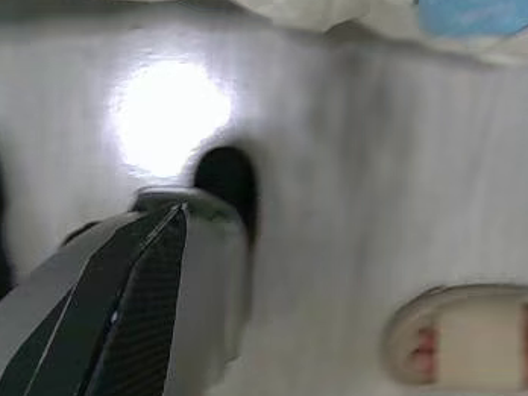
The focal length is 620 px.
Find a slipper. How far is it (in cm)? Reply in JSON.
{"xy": [475, 317], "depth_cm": 67.6}
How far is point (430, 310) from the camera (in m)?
0.68
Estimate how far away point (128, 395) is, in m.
0.08
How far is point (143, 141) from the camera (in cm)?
62.6
